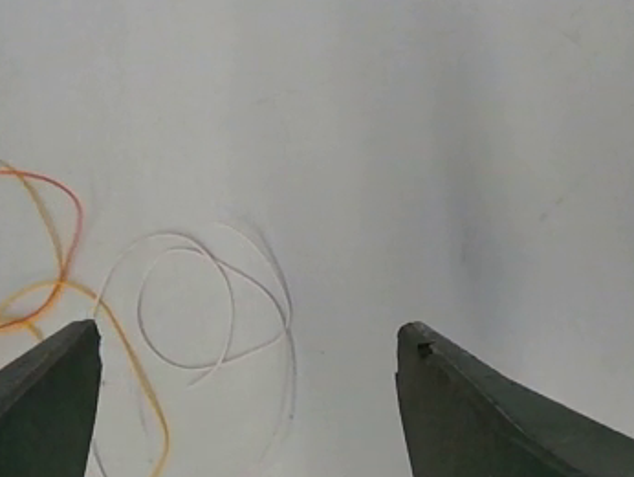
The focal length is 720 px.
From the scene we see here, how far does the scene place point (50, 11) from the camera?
0.47 meters

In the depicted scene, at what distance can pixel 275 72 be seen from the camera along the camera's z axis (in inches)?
15.74

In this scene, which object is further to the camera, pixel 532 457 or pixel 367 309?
pixel 367 309

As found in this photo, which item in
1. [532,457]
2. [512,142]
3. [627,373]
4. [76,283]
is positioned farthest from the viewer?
[76,283]

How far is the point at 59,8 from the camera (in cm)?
46.7

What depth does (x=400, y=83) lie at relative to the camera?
372mm

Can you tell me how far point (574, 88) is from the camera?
34.0 centimetres

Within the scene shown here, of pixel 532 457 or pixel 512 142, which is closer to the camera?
pixel 532 457

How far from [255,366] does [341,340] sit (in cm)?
5.2

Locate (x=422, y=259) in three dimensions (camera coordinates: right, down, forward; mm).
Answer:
(51, 11, 359)

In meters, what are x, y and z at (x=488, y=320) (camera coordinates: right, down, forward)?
(0.080, 0.039, 0.345)

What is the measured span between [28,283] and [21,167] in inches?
3.09

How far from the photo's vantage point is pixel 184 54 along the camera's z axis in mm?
425

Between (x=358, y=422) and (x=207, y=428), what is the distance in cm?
8.9

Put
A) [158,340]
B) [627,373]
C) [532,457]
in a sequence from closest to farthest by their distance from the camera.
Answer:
[532,457] → [627,373] → [158,340]

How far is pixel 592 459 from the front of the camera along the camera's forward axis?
79mm

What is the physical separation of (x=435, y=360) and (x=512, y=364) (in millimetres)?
234

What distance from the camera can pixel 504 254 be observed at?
34.5 centimetres

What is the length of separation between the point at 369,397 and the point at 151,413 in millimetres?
134

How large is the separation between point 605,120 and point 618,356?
0.10 meters

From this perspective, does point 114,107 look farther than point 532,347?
Yes

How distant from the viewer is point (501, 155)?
13.77 inches

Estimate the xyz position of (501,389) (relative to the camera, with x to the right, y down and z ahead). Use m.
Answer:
(0.026, 0.022, 0.105)
